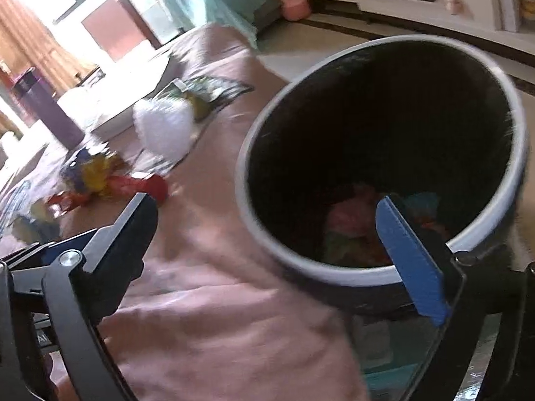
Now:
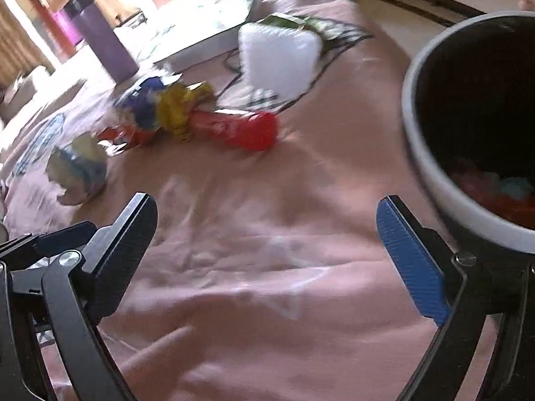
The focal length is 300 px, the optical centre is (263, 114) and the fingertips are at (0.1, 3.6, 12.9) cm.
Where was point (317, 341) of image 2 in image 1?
[179, 345]
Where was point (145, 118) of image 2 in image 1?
[80, 185]
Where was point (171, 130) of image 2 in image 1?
[98, 193]
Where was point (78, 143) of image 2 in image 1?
[35, 209]
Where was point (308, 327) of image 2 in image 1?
[173, 334]
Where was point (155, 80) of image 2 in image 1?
[85, 152]
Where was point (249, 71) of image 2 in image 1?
[144, 140]
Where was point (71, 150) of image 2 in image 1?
[30, 215]
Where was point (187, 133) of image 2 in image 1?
[110, 194]
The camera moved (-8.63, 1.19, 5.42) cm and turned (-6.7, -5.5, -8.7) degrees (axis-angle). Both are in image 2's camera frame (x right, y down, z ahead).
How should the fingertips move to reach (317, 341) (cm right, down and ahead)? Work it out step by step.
Same point in image 1: (179, 345)
Lens distortion: too large to triangulate
Depth by eye ≈ 11.3 cm
Right of the camera ≈ 2.6 cm
Down from the camera ≈ 11.0 cm
Offset = (right, down, depth) − fingertips = (2.6, 11.0, 11.3) − (0.1, 3.6, 12.9) = (2.5, 7.4, -1.6) cm
Would closing now pinch that exact spot? no
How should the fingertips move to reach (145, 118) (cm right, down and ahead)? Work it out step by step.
Same point in image 1: (80, 185)
Lens distortion: too large to triangulate
Depth by eye ≈ 31.1 cm
Right of the camera ≈ -13.0 cm
Down from the camera ≈ 0.5 cm
Offset = (right, down, depth) − fingertips = (-13.0, 0.5, 31.1) − (0.1, 3.6, 12.9) = (-13.1, -3.1, 18.2) cm
Would closing now pinch that exact spot? no
